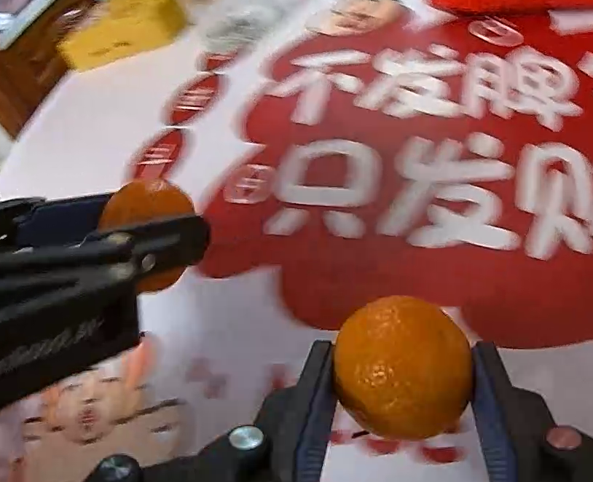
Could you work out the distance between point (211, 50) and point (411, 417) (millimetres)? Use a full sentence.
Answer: From point (211, 50) to point (411, 417) it is 383 mm.
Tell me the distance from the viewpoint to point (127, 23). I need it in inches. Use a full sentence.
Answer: Point (127, 23) is at a depth of 17.0 in.
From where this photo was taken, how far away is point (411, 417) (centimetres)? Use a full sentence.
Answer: The distance from the camera to point (411, 417) is 9.9 cm.
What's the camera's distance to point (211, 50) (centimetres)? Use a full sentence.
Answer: The z-distance from the camera to point (211, 50) is 39.2 cm.
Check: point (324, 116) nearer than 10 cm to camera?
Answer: nope
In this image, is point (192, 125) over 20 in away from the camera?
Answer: nope
